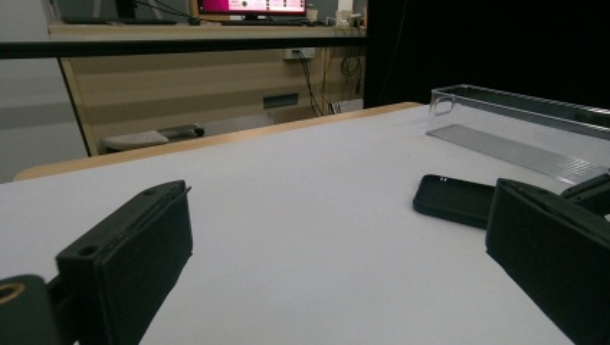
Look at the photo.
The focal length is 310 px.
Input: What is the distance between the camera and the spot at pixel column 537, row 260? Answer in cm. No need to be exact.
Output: 7
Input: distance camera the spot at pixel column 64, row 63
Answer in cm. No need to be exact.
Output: 113
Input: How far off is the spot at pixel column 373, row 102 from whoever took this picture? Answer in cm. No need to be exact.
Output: 165
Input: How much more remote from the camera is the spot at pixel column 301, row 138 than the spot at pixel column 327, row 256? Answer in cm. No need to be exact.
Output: 24
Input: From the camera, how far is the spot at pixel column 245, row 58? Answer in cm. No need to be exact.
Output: 148
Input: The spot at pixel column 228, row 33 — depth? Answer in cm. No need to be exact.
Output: 137
